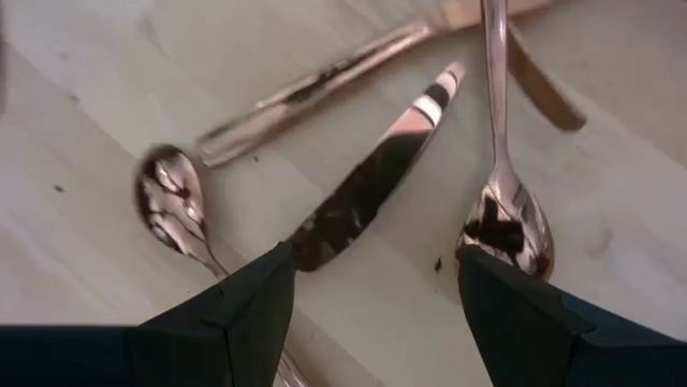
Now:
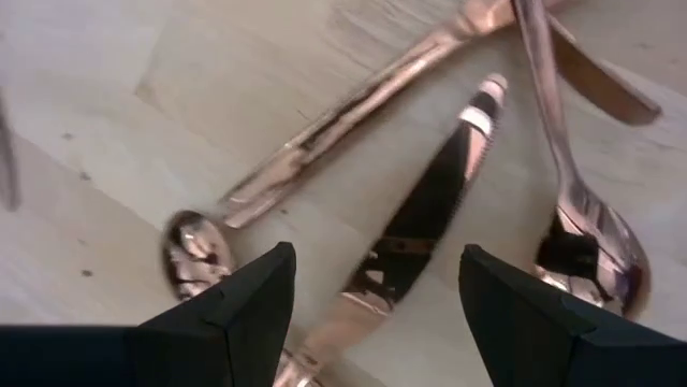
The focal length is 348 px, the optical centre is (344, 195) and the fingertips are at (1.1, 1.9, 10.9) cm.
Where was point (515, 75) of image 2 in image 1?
[476, 72]
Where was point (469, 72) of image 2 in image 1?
[437, 61]
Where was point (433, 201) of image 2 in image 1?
[384, 170]
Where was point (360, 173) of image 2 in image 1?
[327, 135]
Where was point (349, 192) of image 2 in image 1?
[315, 151]
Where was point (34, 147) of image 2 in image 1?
[27, 63]
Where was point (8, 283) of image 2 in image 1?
out of view
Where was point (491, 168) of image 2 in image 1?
[439, 146]
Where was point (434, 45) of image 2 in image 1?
[411, 31]
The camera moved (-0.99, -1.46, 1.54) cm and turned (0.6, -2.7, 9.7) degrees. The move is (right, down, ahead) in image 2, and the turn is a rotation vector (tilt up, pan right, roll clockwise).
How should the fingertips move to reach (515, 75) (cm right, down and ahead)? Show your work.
Match in image 1: (476, 72)
Lens distortion: small
With the camera's turn undone = (476, 72) rotated by (-0.6, 2.7, -9.7) degrees = (472, 52)
Shift in x = 472 − 515 = -43 px
Pixels from centre = 472 − 344 = 128 px
Depth = (focal length × move right − pixels from centre × move ahead) / shift = (348 × (-0.99) − 128 × 1.54) / (-43) = (-344.52 − 197.12) / (-43) = -541.64 / (-43) = 12.6 cm
Right of the camera = (x − centre x) × depth / focal length = (515 − 344) × 12.6 / 348 = 6.2 cm
Down from the camera = (y − centre y) × depth / focal length = (75 − 195) × 12.6 / 348 = -4.3 cm
Offset = (right, down, depth) − fingertips = (6.2, -4.3, 12.6) − (1.1, 1.9, 10.9) = (5.1, -6.2, 1.7) cm
Between the fingers? no
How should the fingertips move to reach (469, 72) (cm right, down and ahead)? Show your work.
Match in image 1: (437, 61)
Lens distortion: small
With the camera's turn undone = (437, 61) rotated by (-0.6, 2.7, -9.7) degrees = (430, 48)
Shift in x = 430 − 469 = -39 px
Pixels from centre = 430 − 344 = 86 px
Depth = (focal length × move right − pixels from centre × move ahead) / shift = (348 × (-0.99) − 86 × 1.54) / (-39) = (-344.52 − 132.44) / (-39) = -476.96 / (-39) = 12.2 cm
Right of the camera = (x − centre x) × depth / focal length = (469 − 344) × 12.2 / 348 = 4.4 cm
Down from the camera = (y − centre y) × depth / focal length = (72 − 195) × 12.2 / 348 = -4.3 cm
Offset = (right, down, depth) − fingertips = (4.4, -4.3, 12.2) − (1.1, 1.9, 10.9) = (3.3, -6.2, 1.3) cm
Between the fingers? no
